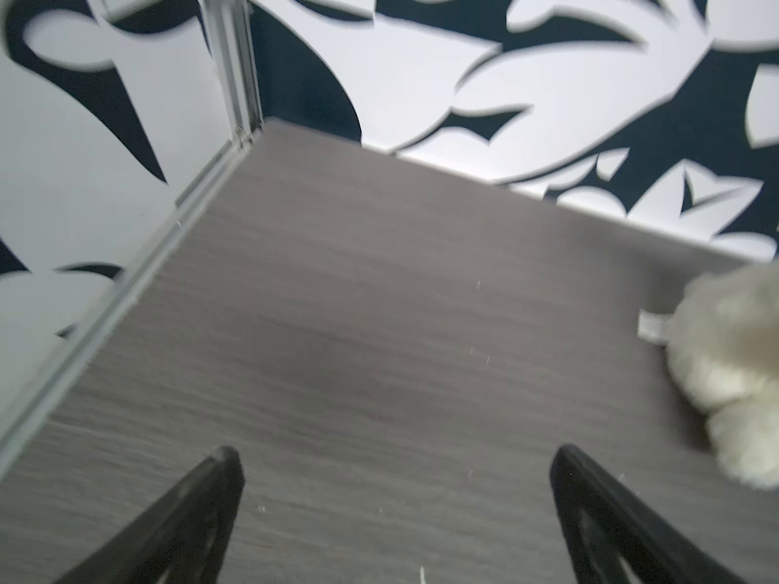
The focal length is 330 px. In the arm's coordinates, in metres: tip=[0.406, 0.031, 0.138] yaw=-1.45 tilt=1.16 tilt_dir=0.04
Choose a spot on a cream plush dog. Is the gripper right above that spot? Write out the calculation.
Cream plush dog: pixel (759, 323)
Where the gripper would land: (354, 515)
Gap right in the image ≈ 0.276 m
Gap up in the image ≈ 0.103 m
Image right, in the arm's axes = (cos(yaw), sin(yaw)) = (cos(-1.45), sin(-1.45)) = (0.121, -0.993)
Image up, in the arm's axes = (-sin(yaw), cos(yaw)) = (0.993, 0.121)
Move = gap right * image right + gap up * image up = 0.276 * (0.121, -0.993) + 0.103 * (0.993, 0.121) = (0.136, -0.262) m
Target = tip + move = (0.406, 0.031) + (0.136, -0.262) = (0.542, -0.231) m
Length of the move = sqrt(0.136^2 + (-0.262)^2) = 0.295 m
Lined up (within 0.02 m)? 0.295 >= 0.02, so no
